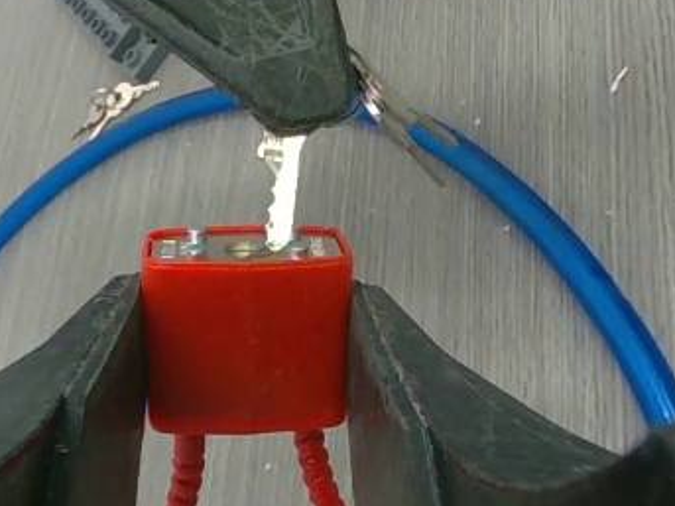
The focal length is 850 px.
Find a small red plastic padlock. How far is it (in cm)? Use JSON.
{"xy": [245, 302], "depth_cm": 13.2}
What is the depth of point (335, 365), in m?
0.135
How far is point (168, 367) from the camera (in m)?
0.134
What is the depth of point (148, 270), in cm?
13.2
